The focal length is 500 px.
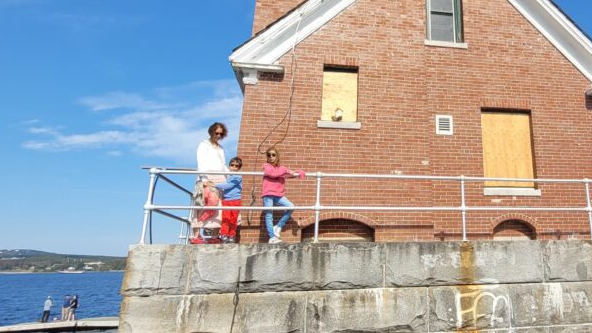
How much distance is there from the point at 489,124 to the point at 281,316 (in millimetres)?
5834

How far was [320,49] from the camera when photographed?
10058mm

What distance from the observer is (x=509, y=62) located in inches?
393

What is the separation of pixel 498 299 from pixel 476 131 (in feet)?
12.9

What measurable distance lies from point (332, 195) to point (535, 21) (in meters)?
5.97

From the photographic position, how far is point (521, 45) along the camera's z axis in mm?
10059

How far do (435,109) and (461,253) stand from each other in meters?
3.80

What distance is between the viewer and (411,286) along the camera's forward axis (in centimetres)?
685

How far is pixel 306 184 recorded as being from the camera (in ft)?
31.0

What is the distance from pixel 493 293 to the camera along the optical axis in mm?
6849

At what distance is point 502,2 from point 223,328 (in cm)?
858

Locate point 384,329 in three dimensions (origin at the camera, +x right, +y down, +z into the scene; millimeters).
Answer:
(1200, 2123, 6775)

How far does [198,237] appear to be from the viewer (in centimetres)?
823

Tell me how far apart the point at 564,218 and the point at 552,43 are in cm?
385

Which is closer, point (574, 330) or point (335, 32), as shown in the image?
point (574, 330)

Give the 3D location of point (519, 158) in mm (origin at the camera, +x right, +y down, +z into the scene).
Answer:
(4581, -142, 9678)

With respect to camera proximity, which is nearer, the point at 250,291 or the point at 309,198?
the point at 250,291

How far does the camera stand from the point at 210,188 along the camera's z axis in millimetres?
8333

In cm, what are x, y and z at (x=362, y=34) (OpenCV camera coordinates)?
(138, -275, 1017)

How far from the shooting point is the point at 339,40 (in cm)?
1011
